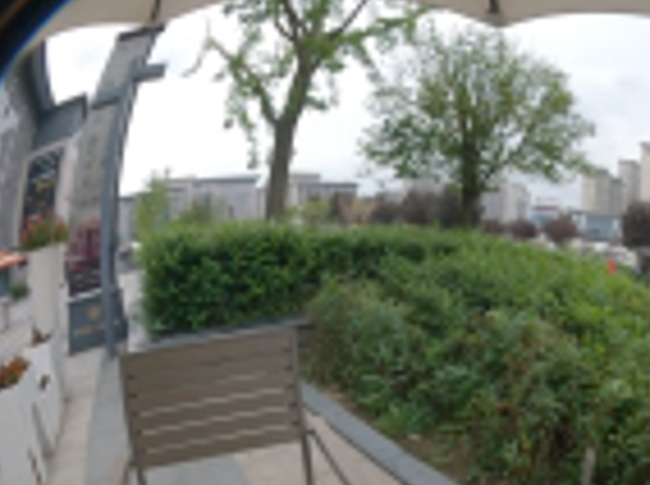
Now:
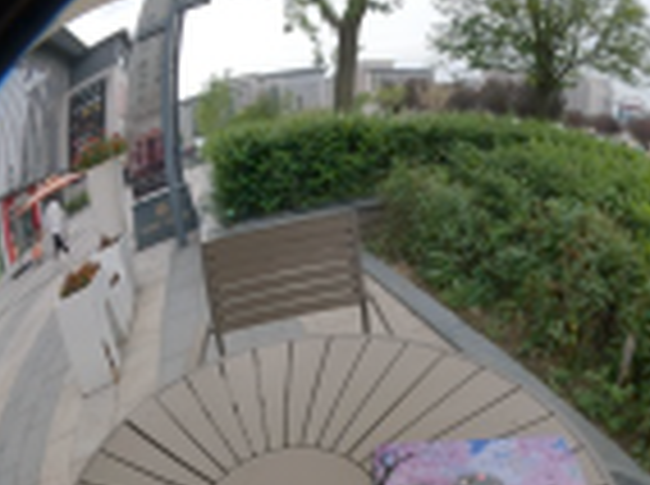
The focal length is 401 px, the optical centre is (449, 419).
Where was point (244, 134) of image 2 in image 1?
[177, 238]
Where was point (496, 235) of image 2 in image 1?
[432, 354]
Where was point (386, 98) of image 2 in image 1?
[312, 213]
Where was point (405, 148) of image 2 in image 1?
[333, 263]
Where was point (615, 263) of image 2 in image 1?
[565, 372]
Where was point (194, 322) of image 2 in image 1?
[119, 445]
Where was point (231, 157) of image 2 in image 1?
[162, 262]
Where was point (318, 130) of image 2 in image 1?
[249, 239]
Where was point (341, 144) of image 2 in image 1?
[271, 256]
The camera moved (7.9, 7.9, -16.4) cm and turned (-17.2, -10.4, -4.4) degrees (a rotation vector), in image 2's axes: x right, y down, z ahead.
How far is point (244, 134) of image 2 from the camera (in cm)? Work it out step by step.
In image 1: (177, 238)
Lens distortion: too large to triangulate
Depth by eye ≈ 230.6 cm
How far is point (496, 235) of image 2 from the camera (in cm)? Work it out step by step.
In image 1: (432, 354)
Lens distortion: too large to triangulate
Depth by eye ≈ 223.1 cm
